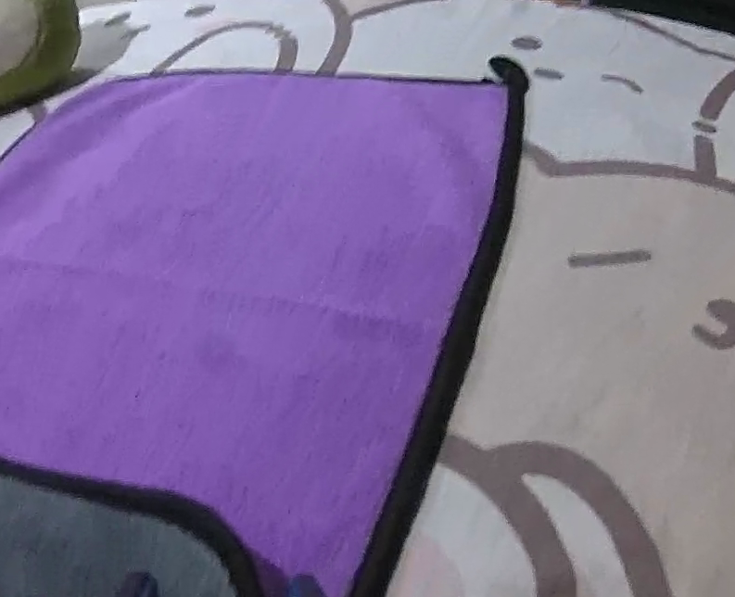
Input: Pick the nearer of pixel (514, 456) and pixel (120, 329).
Output: Pixel (514, 456).
Input: What's the depth to pixel (104, 496)? Measure in centimetres.
Output: 18.2 centimeters.
Input: If I'm looking through this camera, how far away is pixel (600, 12)? Measure in centimetres.
Output: 46.8 centimeters.
Input: Guess how far pixel (364, 415) is from the lens. Measure in centimetres.
Output: 21.6 centimeters.
Input: Ranking pixel (202, 445) and pixel (247, 227) by distance from the camera, which comes out farther?
Output: Pixel (247, 227).
Input: How far from pixel (120, 329) is pixel (247, 227)? Measure in centimetres.
Output: 7.2 centimeters.
Input: What's the 3D distance pixel (600, 12) to pixel (202, 445)? Measure in centimetres.
Output: 43.6 centimeters.
Input: Estimate, in the real 3D scene, the distance from pixel (104, 496) to pixel (514, 456). Measure in centimetres.
Output: 12.4 centimeters.
